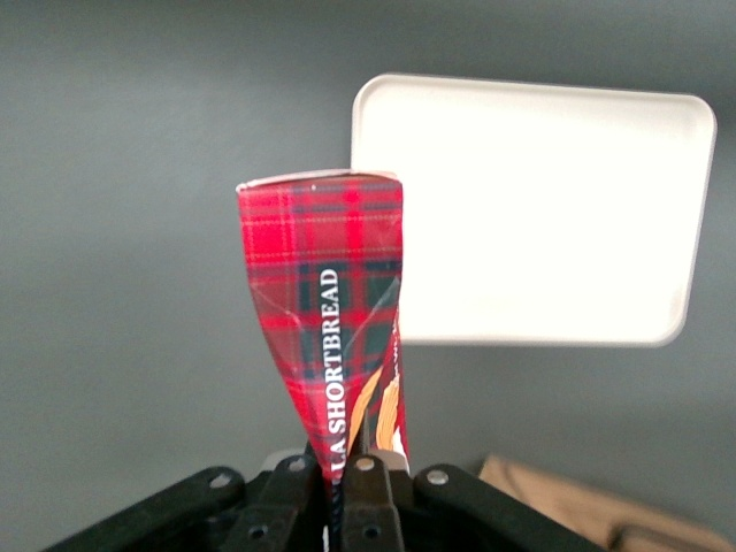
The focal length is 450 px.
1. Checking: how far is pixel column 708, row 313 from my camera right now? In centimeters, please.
50.2
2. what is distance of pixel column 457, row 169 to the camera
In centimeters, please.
44.9
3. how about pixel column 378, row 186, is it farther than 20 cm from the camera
no
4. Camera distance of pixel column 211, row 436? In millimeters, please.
477
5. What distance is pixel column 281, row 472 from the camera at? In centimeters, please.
11.4
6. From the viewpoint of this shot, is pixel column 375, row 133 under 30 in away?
yes
